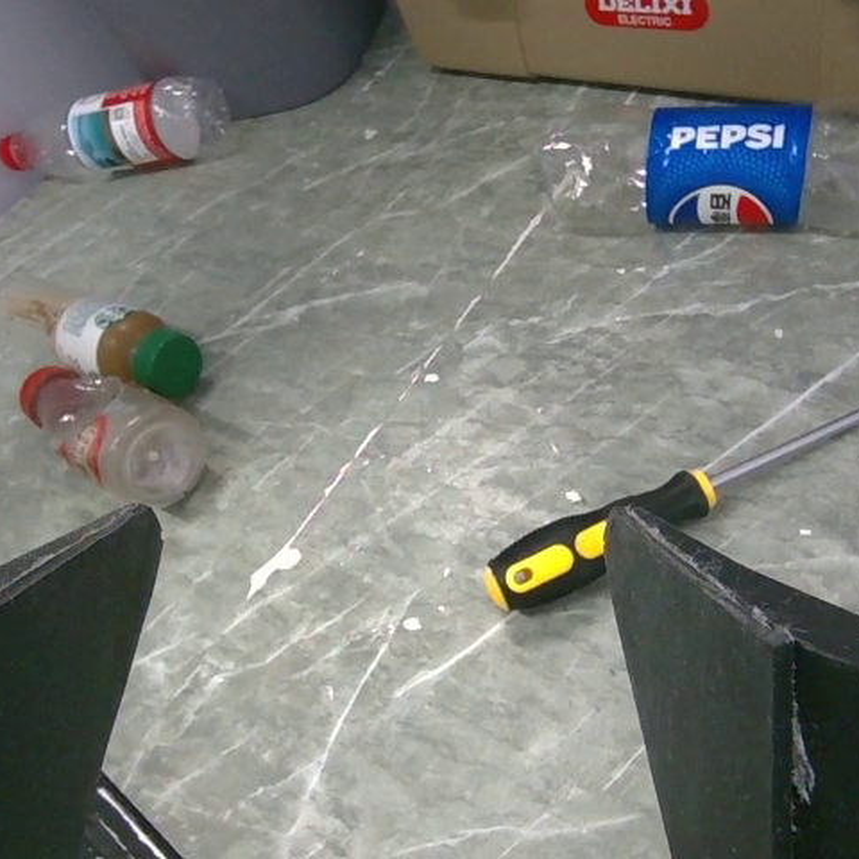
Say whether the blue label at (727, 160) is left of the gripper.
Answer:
No
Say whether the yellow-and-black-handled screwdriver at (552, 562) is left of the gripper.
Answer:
No
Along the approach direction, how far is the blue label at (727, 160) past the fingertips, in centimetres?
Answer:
27.1cm
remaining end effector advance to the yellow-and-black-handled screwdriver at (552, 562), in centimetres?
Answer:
8.0cm
